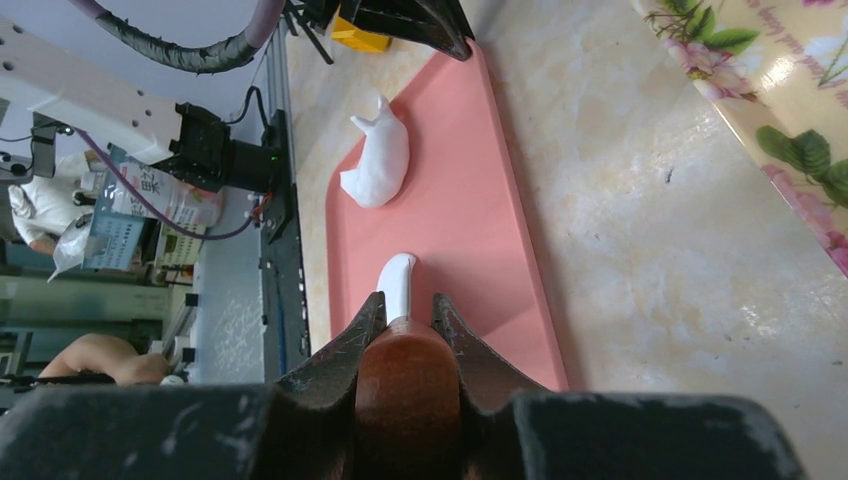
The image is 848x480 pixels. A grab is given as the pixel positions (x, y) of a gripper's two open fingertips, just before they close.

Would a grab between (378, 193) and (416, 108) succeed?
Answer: No

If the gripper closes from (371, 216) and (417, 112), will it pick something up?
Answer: Yes

